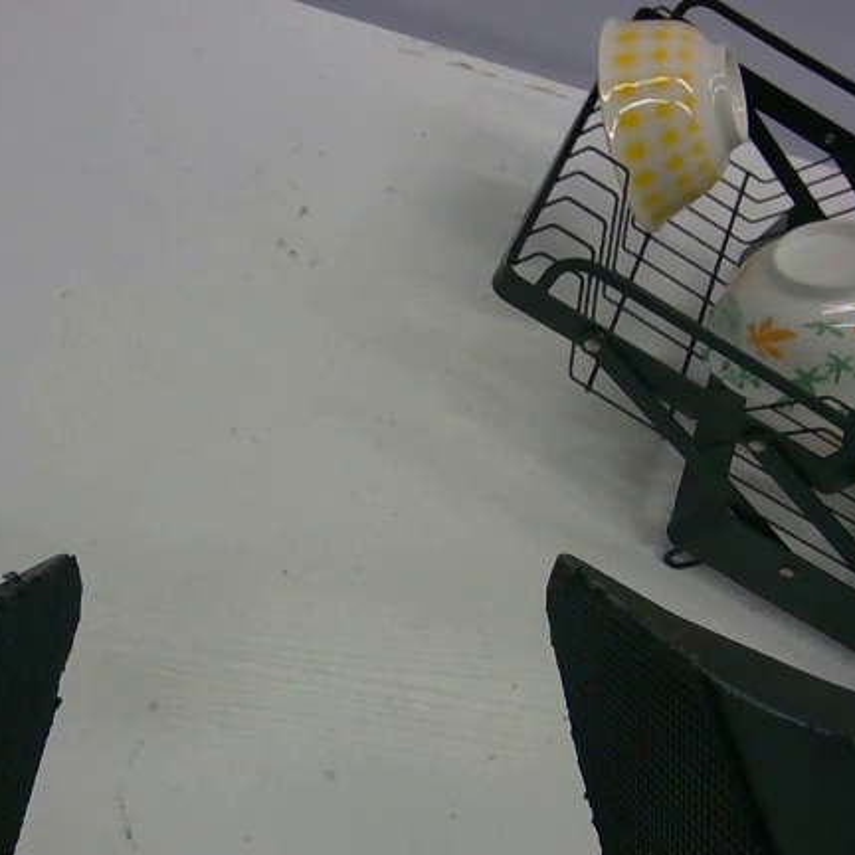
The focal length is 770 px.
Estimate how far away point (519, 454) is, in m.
0.483
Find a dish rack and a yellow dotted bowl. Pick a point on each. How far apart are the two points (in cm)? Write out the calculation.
Dish rack: at (790, 493), depth ≈ 38.9 cm
Yellow dotted bowl: at (671, 88), depth ≈ 39.9 cm
Offset across the image ≈ 21.9 cm
Depth offset = 39.9 - 38.9 = 1.0 cm
Straight-line distance = sqrt(offset across the image^2 + depth offset^2) = sqrt(21.9^2 + 1.0^2) = 21.9 cm
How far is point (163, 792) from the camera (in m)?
0.354
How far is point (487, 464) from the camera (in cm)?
47.4
